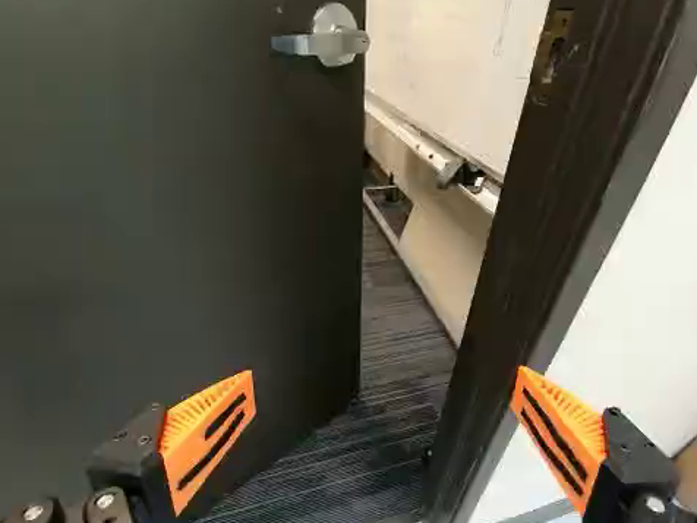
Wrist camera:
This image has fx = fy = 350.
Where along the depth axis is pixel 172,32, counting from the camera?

457 millimeters

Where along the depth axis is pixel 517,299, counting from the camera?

391 millimeters

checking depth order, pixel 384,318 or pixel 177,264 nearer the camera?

Pixel 177,264

